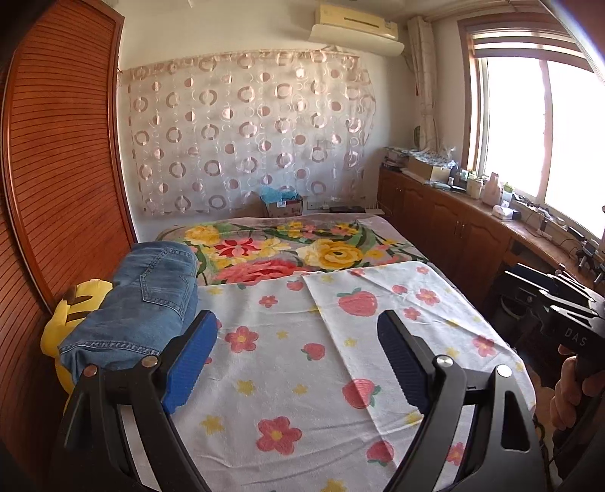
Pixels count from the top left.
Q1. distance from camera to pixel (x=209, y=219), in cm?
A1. Approximately 200.8 cm.

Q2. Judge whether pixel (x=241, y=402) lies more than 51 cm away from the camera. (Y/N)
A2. N.

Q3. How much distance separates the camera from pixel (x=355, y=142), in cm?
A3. Roughly 188.9 cm.

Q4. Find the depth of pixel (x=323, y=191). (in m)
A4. It's about 2.081 m away.

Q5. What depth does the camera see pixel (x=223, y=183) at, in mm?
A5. Its depth is about 1883 mm.

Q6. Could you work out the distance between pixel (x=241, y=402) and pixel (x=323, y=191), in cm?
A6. roughly 200.6 cm

